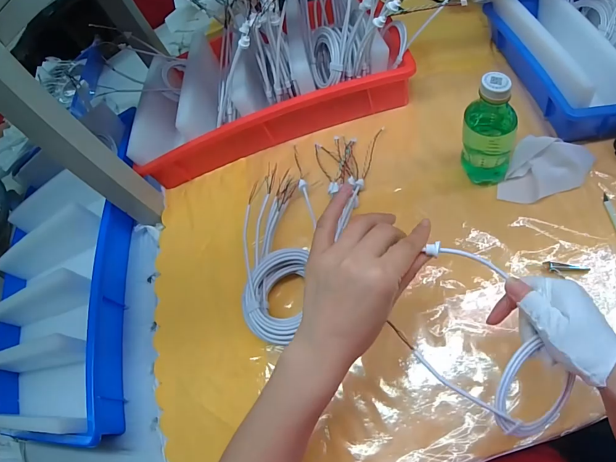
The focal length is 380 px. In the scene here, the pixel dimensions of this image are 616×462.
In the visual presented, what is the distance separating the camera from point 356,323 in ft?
0.82

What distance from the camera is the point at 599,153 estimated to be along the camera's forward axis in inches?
15.43

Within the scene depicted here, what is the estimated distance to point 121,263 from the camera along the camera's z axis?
0.56 meters

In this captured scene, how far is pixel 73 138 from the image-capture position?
40.6 centimetres

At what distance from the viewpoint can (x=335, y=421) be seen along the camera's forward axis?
14.46 inches

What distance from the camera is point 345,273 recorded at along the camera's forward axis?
0.25 metres

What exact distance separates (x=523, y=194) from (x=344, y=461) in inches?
14.46

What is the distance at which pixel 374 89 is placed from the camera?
0.49m

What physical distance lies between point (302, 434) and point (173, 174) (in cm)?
44.5

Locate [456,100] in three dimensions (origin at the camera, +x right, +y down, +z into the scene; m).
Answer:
(0.204, -0.194, 0.498)

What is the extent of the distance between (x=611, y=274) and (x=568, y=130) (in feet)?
0.65

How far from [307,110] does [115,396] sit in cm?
47.4

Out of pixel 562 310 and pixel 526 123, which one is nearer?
pixel 562 310

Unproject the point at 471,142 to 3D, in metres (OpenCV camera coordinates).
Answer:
(0.175, -0.103, 0.387)

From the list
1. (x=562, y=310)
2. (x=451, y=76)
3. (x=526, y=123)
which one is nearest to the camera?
(x=562, y=310)

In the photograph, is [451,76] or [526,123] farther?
[451,76]

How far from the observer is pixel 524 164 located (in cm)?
40.2

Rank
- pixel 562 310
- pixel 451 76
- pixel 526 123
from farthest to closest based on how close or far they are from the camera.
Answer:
pixel 451 76, pixel 526 123, pixel 562 310

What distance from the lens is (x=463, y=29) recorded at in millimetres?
572

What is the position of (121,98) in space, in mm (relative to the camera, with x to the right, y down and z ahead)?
(-476, -336, 832)

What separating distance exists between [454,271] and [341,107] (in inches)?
10.66

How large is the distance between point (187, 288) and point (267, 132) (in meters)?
0.24
